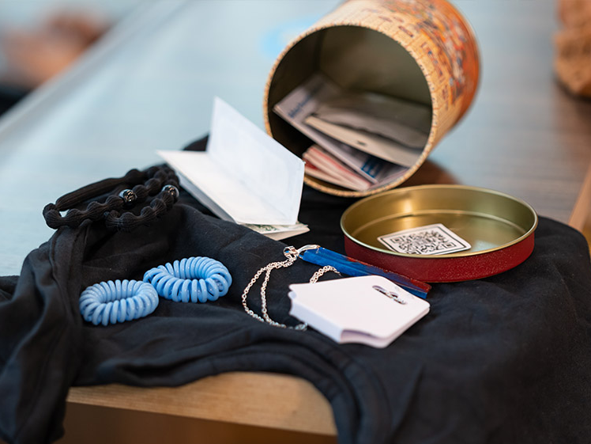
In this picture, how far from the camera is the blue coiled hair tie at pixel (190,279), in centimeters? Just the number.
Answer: 58.4
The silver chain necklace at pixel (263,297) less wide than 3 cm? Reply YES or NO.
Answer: NO.
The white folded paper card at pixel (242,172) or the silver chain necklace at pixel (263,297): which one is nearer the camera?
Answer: silver chain necklace
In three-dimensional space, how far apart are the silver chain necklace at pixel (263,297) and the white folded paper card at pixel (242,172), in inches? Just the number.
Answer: 5.2
